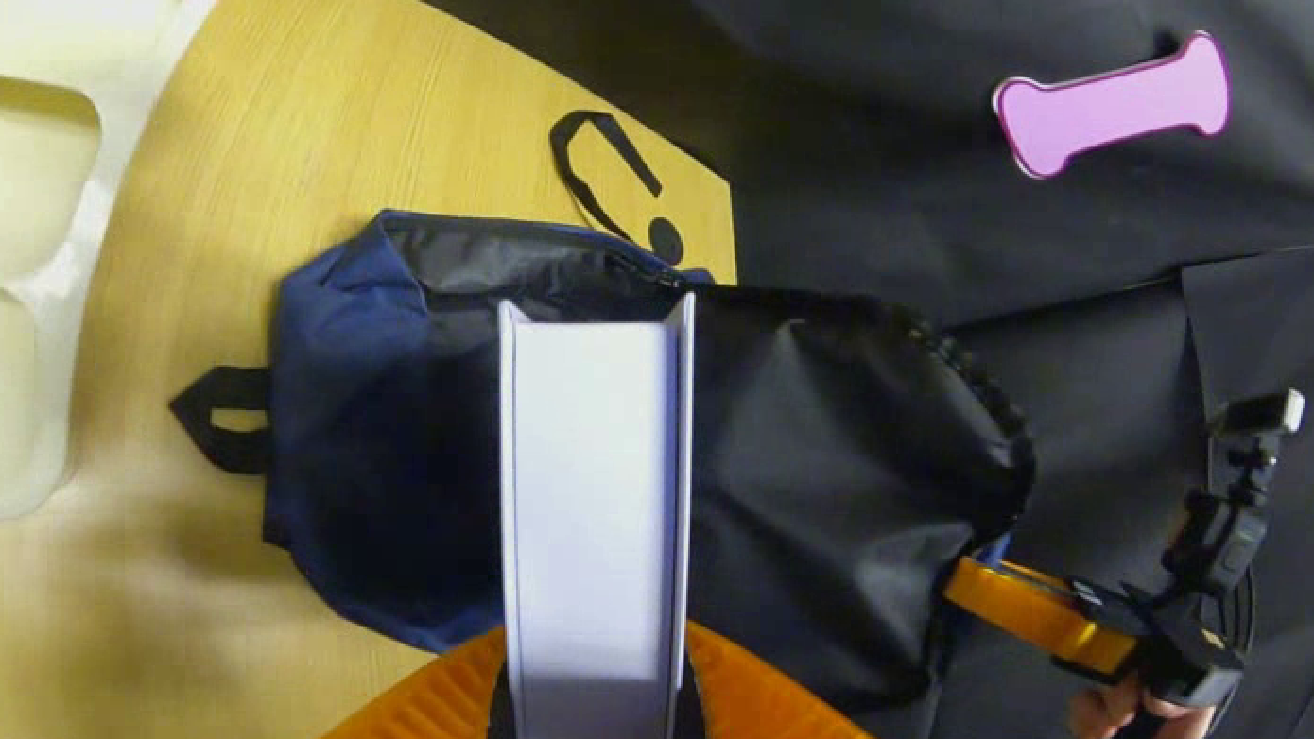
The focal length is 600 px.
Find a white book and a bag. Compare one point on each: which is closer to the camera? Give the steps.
White book: pixel (596, 375), depth ≈ 11.0 cm
Bag: pixel (377, 418), depth ≈ 33.5 cm
Depths: 11.0 < 33.5
Closer to the camera: white book
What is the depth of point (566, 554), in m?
0.11
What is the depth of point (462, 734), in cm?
8.8
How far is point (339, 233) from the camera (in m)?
0.35
